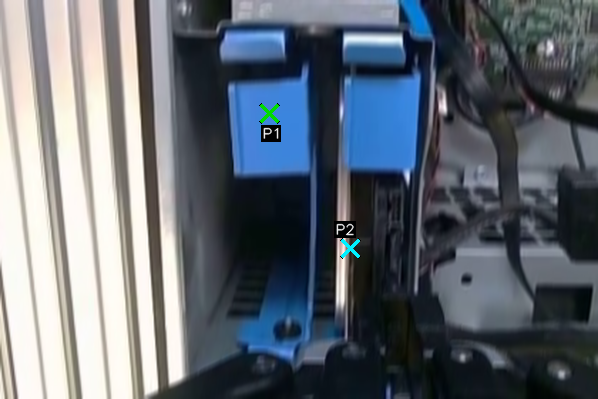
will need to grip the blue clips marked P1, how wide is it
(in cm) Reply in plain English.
To fit around the blue clips marked P1, the fingers should spread 2.2 cm.
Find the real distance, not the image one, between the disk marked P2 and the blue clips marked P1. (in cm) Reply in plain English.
The 3D distance between the disk marked P2 and the blue clips marked P1 comes to 4.8 cm.
